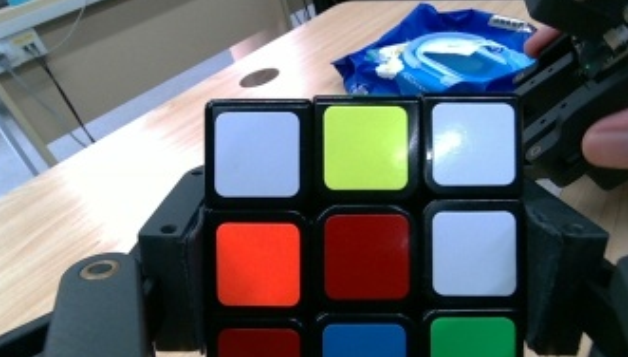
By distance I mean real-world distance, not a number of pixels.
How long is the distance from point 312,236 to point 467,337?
0.036 meters

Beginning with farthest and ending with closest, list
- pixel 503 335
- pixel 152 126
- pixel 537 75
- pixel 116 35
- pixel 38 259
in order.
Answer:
1. pixel 116 35
2. pixel 152 126
3. pixel 38 259
4. pixel 537 75
5. pixel 503 335

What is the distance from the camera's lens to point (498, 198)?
0.268ft

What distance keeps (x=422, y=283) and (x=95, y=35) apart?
1611 mm

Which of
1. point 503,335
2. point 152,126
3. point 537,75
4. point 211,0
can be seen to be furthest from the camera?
point 211,0

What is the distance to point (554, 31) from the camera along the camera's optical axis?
0.215 metres

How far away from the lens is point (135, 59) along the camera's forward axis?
4.958 feet

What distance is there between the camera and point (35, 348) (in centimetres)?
6.7

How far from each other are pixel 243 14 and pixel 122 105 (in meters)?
0.643

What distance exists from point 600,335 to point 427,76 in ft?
0.886

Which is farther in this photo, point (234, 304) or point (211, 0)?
point (211, 0)

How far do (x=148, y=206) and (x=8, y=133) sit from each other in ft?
4.675

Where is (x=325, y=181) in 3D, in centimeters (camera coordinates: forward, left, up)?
(8.2, -0.2, -0.1)

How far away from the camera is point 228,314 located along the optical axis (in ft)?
0.266

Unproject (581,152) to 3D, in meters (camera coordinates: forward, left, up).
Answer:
(0.176, -0.114, 0.011)

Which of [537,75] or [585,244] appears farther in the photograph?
[537,75]

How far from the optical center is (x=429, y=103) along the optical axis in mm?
82

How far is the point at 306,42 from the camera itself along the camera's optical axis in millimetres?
547

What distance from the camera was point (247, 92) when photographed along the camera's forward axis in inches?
18.26

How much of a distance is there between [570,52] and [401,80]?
137mm

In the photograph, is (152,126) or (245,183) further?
(152,126)

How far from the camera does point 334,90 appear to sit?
1.339 ft

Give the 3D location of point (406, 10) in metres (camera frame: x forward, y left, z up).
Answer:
(0.543, -0.122, 0.220)
